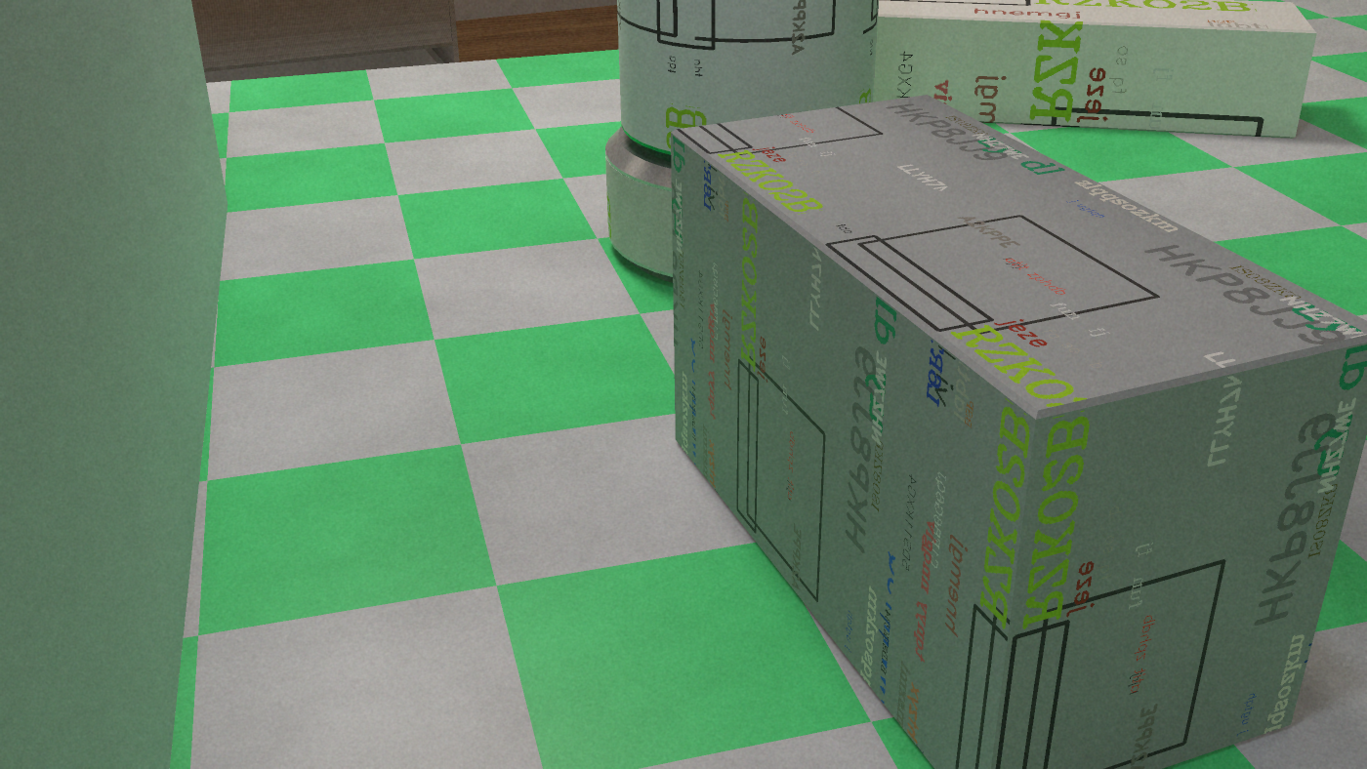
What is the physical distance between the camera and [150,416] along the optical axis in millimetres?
258

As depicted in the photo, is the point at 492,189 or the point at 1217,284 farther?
the point at 492,189

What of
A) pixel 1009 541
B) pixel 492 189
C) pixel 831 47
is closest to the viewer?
pixel 1009 541

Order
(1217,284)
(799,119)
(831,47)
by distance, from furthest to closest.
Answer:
(831,47)
(799,119)
(1217,284)

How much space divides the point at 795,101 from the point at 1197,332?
0.188 metres

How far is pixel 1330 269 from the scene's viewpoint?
16.01 inches

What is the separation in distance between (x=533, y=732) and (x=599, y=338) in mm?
152

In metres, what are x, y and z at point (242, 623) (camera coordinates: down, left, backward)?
(0.046, 0.085, -0.266)

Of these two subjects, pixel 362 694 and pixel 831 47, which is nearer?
pixel 362 694

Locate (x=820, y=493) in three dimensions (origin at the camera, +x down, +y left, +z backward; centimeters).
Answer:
(2.0, -2.5, -25.1)

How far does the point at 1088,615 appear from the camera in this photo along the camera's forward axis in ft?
0.668

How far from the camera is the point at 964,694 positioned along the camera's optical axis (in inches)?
8.44

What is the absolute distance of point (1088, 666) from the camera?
0.209m

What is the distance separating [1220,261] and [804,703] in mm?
103

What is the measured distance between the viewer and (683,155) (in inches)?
11.14

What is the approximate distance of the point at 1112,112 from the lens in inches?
20.44

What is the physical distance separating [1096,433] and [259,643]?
0.160 metres

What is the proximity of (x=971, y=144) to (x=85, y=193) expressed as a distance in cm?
16.4

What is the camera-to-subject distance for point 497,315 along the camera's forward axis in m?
0.385

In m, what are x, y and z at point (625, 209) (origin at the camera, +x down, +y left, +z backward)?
(-0.051, 0.017, -0.401)

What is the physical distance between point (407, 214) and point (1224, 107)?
0.982 ft

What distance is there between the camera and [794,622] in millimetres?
265
